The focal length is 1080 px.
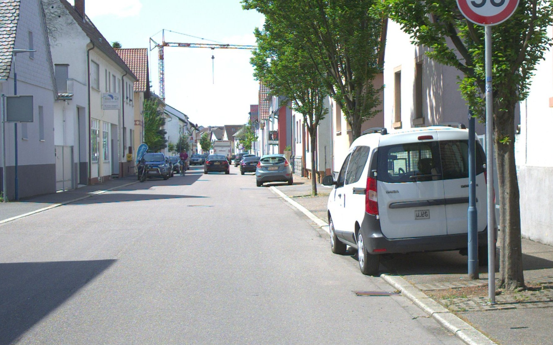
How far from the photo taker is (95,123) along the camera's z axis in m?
51.6

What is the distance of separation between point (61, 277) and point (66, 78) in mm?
35223

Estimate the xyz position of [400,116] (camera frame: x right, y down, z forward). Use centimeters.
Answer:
(342, -152, 2956)

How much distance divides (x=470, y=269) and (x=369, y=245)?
128 cm

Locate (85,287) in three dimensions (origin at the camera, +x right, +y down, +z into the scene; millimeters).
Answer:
(-2158, 1296, 12221)

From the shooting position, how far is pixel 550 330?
881cm

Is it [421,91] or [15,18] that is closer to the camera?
[421,91]

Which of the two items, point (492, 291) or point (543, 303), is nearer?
point (543, 303)

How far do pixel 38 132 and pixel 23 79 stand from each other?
271 centimetres

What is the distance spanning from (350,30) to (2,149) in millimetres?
15970

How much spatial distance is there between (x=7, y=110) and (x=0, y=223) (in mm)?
10886

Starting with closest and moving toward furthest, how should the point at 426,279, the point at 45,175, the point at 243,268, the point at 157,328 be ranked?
the point at 157,328, the point at 426,279, the point at 243,268, the point at 45,175

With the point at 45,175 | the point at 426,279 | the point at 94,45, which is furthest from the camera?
the point at 94,45

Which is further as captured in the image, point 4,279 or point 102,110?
point 102,110

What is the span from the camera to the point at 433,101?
81.2ft

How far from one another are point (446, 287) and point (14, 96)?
966 inches

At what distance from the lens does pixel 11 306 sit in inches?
426

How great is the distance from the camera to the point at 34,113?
33460mm

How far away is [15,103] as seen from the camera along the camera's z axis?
33.5 m

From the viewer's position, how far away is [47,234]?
796 inches

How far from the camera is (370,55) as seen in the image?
22.4 metres

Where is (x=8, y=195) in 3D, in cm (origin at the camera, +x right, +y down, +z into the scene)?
(-837, 72, 3378)

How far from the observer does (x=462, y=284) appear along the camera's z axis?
1205 centimetres
